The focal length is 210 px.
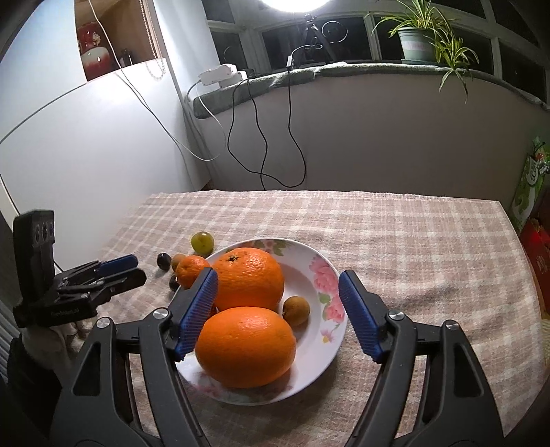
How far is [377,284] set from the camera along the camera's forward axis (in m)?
0.195

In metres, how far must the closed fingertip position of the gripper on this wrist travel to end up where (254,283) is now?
0.048

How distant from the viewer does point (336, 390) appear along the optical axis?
12.5 cm

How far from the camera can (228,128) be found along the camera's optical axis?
61.5 centimetres

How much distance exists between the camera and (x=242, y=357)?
0.110 meters

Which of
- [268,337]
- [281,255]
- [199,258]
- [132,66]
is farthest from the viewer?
[132,66]

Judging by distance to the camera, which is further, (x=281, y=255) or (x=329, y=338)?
(x=281, y=255)

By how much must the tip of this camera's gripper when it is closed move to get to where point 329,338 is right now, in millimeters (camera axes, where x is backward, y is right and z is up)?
(-14, 40, -59)

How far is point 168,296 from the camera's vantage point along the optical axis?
0.809 ft

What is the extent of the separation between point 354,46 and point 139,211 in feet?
4.354

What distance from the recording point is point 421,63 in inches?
13.19

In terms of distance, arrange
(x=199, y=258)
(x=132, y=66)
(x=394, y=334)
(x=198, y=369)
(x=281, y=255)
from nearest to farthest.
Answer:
1. (x=394, y=334)
2. (x=198, y=369)
3. (x=199, y=258)
4. (x=281, y=255)
5. (x=132, y=66)

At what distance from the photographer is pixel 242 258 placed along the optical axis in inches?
7.37

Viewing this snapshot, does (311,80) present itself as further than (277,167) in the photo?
No

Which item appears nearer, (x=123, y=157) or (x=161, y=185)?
(x=123, y=157)

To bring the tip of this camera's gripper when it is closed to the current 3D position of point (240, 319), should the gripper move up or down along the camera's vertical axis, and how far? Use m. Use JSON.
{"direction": "down", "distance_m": 0.032}

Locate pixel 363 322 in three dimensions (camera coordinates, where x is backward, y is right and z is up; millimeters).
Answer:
(-75, 36, -44)

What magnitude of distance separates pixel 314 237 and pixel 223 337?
181 millimetres

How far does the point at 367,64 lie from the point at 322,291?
0.519 m

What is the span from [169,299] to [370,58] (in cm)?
139.0

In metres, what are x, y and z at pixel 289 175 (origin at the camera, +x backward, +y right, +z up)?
(-0.673, 0.043, 0.133)

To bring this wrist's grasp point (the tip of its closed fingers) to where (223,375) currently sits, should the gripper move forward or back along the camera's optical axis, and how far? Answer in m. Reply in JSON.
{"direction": "back", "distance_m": 0.020}

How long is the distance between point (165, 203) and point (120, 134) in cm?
25.2

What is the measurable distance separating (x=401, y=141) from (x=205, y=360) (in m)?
0.610

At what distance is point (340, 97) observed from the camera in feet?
1.524

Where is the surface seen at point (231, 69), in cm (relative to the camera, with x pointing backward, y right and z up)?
(-51.9, -13.6, 44.4)

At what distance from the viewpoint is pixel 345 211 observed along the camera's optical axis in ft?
0.964
